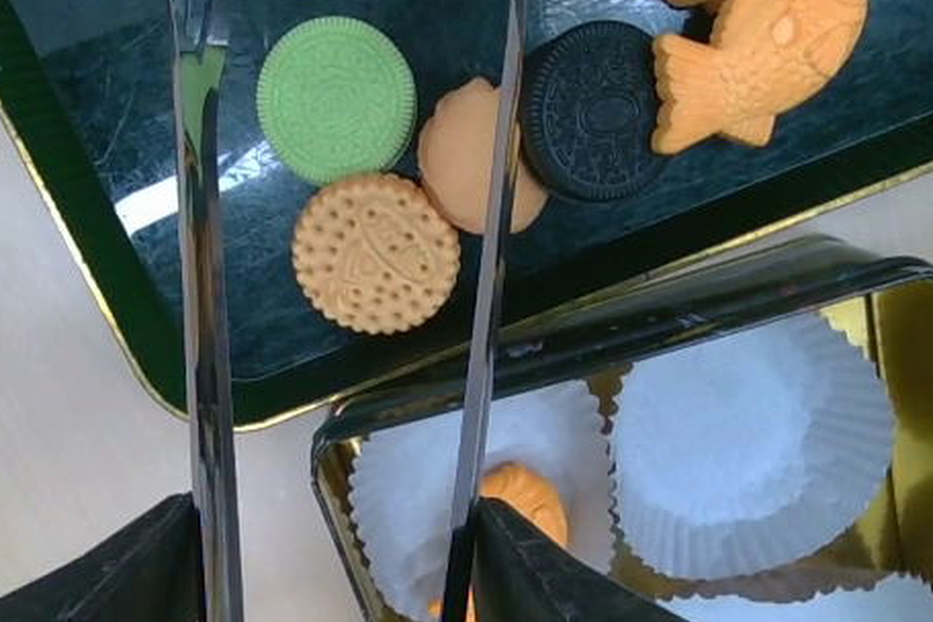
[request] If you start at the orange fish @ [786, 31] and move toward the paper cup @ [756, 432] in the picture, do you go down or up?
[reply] down
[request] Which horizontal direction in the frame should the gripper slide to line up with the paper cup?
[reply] right
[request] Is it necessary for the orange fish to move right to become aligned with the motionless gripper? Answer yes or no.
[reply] No
